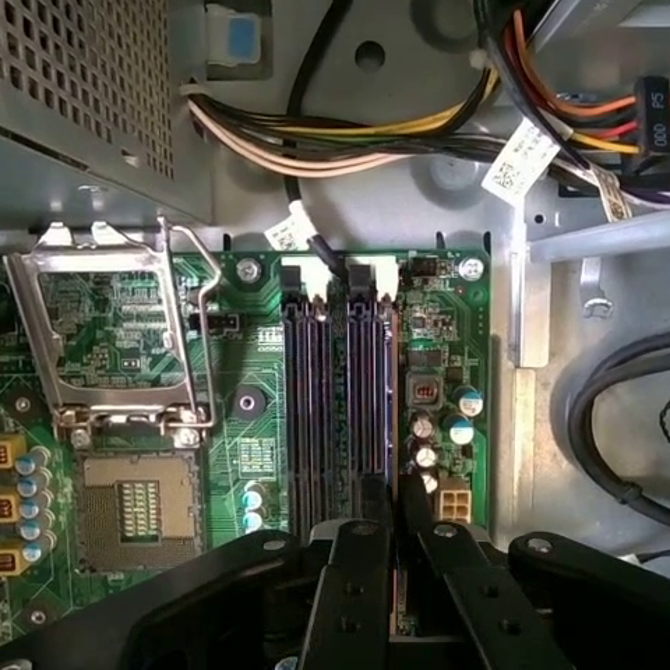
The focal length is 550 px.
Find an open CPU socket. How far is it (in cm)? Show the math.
Position in the image: (137, 519)
Edges: (77, 514), (195, 510)
Span in pixels = √((195 - 77)² + (514 - 510)²) = 118 px
True span ≈ 4.0 cm
Depth = focal length × true span / span in pixels = 550 × 4.0 / 118 = 18.6 cm
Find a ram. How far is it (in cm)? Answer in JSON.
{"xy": [392, 391], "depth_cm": 16.4}
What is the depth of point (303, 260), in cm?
17.0
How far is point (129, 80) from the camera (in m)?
0.12
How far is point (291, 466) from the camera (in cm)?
17.9
